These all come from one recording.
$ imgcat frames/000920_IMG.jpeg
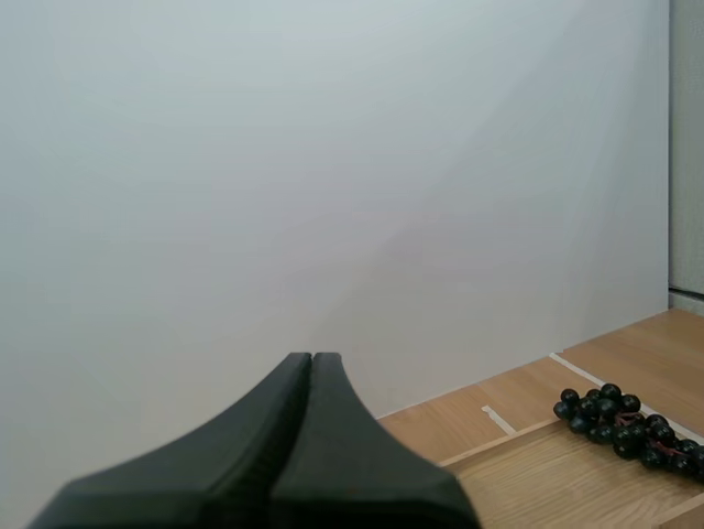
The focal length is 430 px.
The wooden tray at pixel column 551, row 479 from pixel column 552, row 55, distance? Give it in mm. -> 535 millimeters.
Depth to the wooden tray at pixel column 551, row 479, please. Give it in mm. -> 455 millimeters.
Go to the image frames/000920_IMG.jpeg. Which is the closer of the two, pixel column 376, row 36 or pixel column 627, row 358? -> Pixel column 376, row 36.
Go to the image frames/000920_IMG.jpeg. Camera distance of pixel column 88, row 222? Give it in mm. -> 458 millimeters.
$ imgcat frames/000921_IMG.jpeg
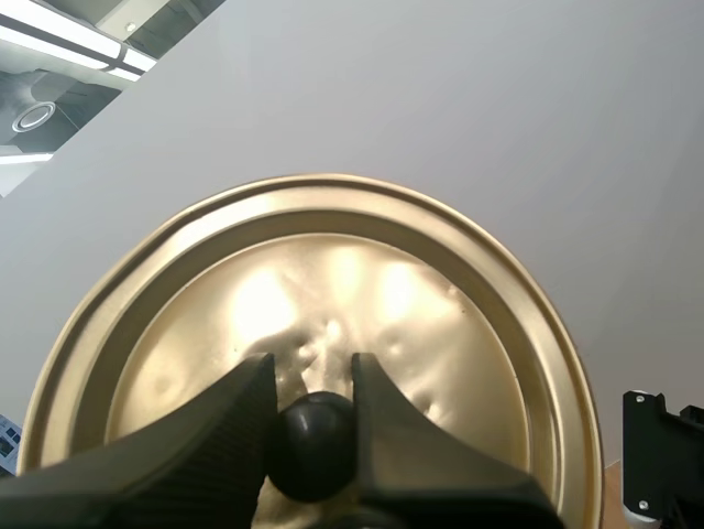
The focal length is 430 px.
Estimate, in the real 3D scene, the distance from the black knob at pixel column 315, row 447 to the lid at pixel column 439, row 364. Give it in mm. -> 52 millimeters.
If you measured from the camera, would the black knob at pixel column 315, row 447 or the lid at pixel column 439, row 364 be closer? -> The black knob.
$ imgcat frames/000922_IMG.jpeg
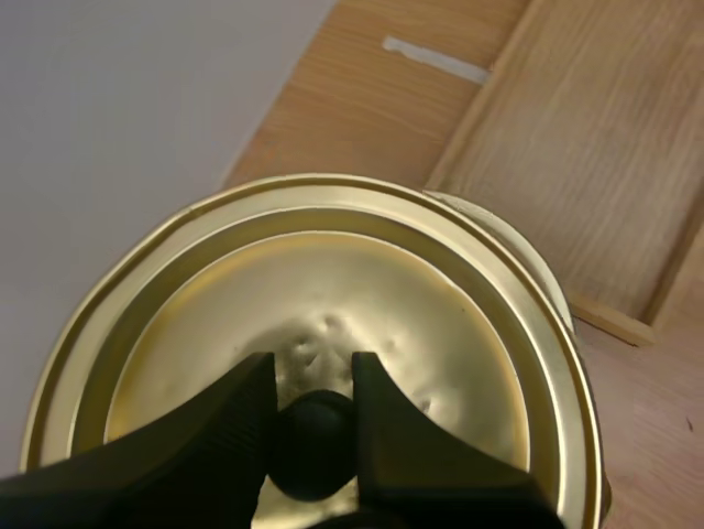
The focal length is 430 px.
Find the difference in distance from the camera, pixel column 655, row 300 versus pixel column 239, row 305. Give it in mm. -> 103 millimeters.
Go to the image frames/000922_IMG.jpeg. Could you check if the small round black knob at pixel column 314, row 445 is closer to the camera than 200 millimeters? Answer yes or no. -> Yes.
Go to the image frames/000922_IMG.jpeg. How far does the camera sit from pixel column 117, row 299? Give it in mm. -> 138 millimeters.
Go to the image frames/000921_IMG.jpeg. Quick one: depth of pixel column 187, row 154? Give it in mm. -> 447 millimeters.
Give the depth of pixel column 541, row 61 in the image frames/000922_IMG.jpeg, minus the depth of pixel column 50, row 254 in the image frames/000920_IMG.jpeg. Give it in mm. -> -156 millimeters.
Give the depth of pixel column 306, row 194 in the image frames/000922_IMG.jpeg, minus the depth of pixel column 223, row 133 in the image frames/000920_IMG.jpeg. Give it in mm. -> -336 millimeters.
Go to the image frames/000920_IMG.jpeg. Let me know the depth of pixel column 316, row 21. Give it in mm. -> 480 millimeters.
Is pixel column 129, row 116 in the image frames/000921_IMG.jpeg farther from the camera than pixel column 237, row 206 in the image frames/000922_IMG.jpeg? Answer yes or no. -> Yes.
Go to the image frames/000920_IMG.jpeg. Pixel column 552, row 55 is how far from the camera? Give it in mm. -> 581 millimeters.
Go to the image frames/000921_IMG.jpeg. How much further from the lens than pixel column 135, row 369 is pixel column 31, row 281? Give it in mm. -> 320 millimeters.
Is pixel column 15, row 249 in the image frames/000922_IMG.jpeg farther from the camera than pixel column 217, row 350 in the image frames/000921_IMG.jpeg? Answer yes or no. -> Yes.
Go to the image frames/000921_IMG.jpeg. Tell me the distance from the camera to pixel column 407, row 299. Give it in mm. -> 148 millimeters.
